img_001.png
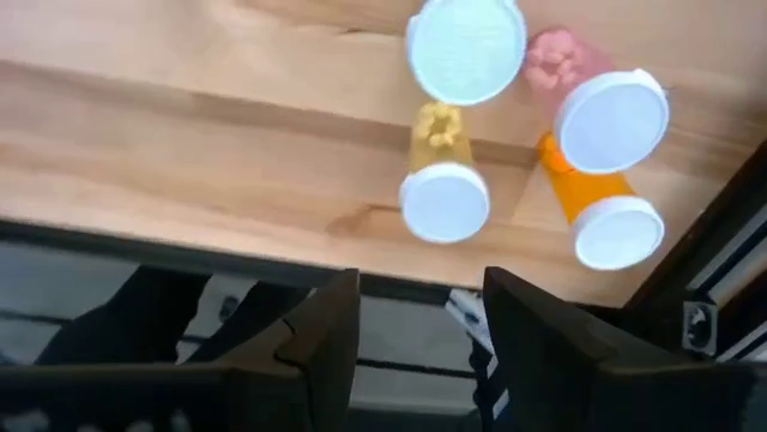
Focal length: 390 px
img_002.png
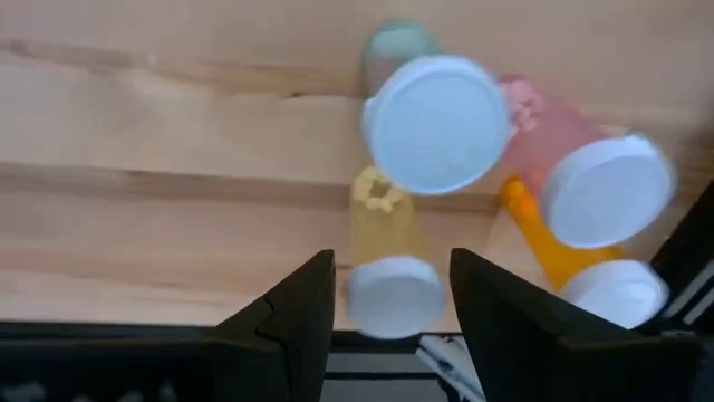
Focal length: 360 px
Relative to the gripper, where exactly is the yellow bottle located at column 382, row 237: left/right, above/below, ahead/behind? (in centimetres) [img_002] left by 0.5 centimetres; up by 0.9 centimetres; back by 0.2 centimetres
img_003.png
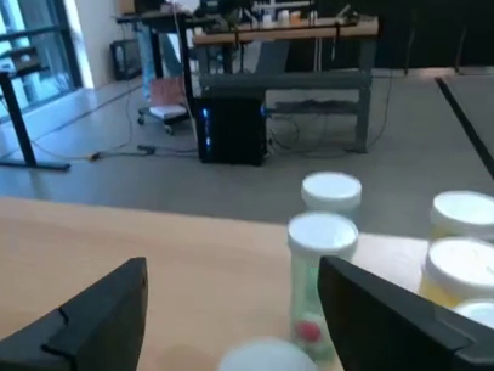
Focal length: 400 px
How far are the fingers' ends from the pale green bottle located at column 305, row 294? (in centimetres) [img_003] 6.6 centimetres
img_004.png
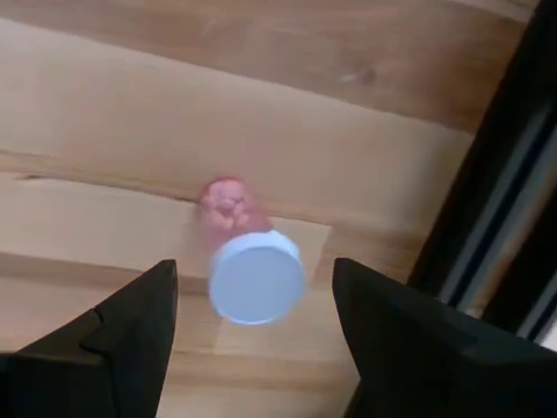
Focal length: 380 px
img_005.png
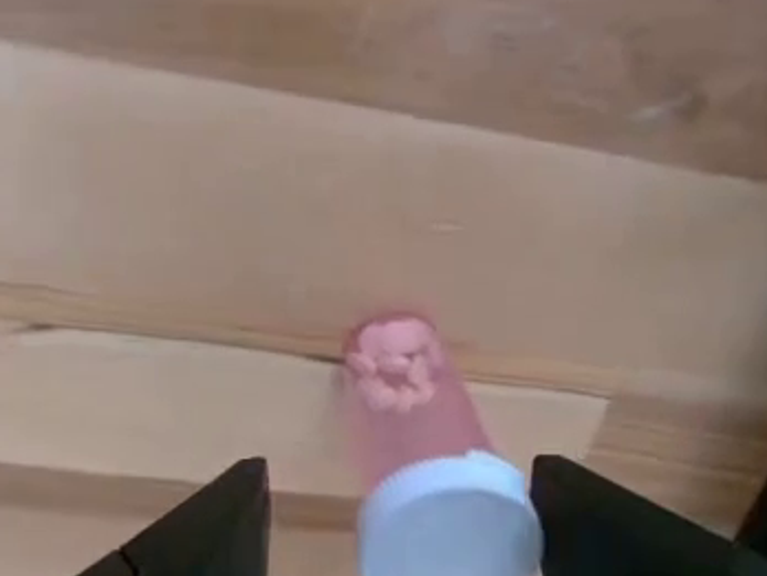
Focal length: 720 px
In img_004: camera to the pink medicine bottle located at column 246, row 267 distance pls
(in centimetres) 9.9 centimetres
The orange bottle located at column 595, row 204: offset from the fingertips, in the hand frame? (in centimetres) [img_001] right by 5.3 centimetres; up by 1.6 centimetres; forward by 1.9 centimetres
